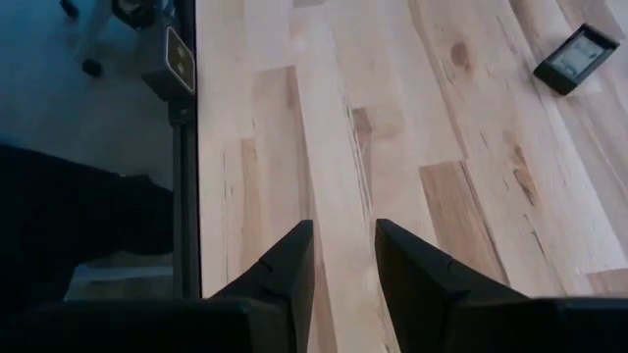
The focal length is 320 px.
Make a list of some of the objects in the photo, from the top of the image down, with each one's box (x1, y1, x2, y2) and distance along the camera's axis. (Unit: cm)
- black digital timer: [534, 24, 619, 95], 27.7 cm
- black control box: [142, 26, 196, 102], 25.7 cm
- office chair base: [81, 59, 103, 77], 131.8 cm

